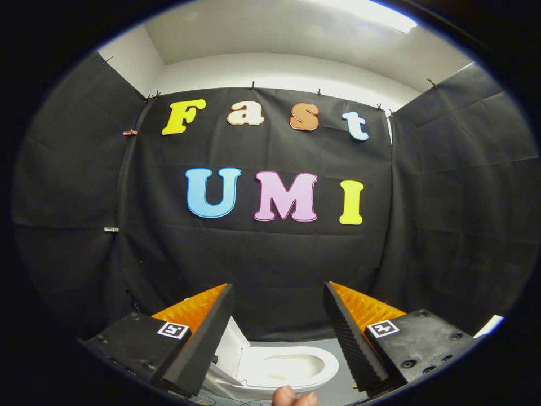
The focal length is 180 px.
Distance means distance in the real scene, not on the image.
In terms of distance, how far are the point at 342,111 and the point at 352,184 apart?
68.8cm

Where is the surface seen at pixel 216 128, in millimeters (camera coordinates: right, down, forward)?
(-364, -562, 1096)

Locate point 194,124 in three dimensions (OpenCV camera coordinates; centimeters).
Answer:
(-53.0, -62.1, 108.8)

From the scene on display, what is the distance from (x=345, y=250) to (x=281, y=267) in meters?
0.42

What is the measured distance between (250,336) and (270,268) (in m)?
0.67

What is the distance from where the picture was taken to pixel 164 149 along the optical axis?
3.424 ft

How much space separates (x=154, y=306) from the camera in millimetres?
904

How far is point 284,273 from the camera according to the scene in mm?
1000

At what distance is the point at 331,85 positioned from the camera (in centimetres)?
129.7

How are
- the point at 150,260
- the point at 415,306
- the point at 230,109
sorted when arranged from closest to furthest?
1. the point at 415,306
2. the point at 150,260
3. the point at 230,109

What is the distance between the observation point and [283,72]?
1283 mm

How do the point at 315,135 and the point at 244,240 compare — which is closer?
the point at 244,240

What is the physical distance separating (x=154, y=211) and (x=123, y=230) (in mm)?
289

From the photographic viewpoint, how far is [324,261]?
103.1 cm

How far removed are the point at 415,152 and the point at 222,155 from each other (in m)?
1.27

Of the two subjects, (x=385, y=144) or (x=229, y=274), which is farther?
(x=385, y=144)

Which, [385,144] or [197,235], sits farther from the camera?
[385,144]

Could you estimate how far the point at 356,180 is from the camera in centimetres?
112.7

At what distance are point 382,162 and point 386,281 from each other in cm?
98.3

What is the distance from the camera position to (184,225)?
984mm

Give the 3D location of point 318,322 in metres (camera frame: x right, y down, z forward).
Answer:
(0.327, 0.962, 1.010)

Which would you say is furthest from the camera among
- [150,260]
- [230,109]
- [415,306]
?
[230,109]

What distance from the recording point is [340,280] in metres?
1.03
